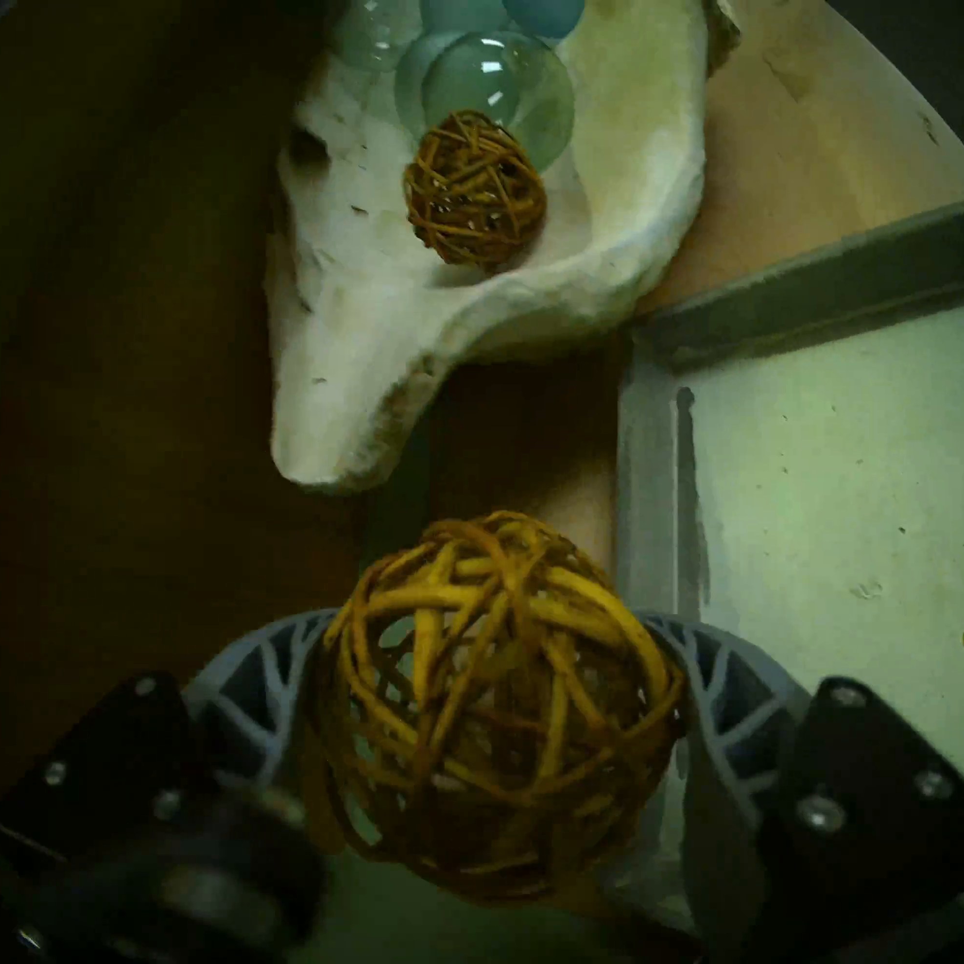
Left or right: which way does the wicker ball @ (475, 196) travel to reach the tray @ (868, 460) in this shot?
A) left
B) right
B)
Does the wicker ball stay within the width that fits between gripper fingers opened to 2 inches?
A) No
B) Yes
A)
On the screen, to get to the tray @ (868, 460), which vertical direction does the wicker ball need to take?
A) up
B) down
B)
